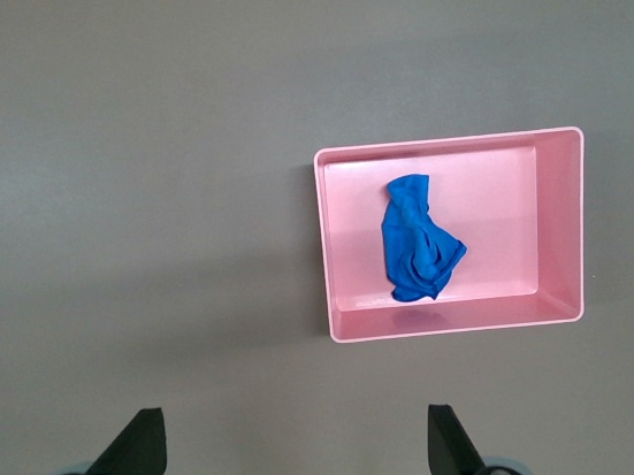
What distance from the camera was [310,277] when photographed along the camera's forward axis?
0.64 metres

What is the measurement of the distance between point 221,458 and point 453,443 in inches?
25.75

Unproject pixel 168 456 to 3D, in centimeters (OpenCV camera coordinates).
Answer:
(-23.0, 33.9, 68.0)

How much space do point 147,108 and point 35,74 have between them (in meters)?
0.16

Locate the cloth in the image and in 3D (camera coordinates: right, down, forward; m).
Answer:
(414,240), at (0.128, 0.005, 0.579)

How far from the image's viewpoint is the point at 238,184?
0.62 meters

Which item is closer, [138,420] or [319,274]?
[138,420]

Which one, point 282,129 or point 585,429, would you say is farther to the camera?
point 585,429

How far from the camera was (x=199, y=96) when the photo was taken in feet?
2.00

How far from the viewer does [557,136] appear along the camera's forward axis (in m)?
0.55

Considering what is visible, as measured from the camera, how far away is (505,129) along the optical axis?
605 mm

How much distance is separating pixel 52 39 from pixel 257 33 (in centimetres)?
27.4

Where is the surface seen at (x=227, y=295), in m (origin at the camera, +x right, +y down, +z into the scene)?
(-0.130, 0.083, 0.645)

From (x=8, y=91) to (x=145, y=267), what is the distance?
0.979 feet

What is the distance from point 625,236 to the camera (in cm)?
61.8

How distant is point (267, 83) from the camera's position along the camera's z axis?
1.984 ft

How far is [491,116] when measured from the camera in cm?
60.3

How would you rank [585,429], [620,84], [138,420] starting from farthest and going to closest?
1. [585,429]
2. [620,84]
3. [138,420]
